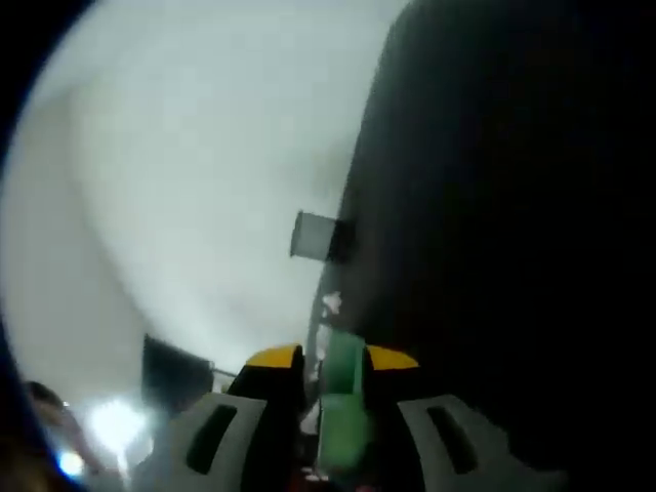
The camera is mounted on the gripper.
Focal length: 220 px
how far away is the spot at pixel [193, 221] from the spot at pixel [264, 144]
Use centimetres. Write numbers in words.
Forty-five centimetres
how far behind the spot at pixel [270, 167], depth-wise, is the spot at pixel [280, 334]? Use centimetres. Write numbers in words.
Sixty-six centimetres
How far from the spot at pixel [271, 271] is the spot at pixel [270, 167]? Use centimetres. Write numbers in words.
Forty-seven centimetres
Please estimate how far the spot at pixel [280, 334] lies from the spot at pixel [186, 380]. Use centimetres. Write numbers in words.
Seventy centimetres
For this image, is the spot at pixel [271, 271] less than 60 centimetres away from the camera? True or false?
False
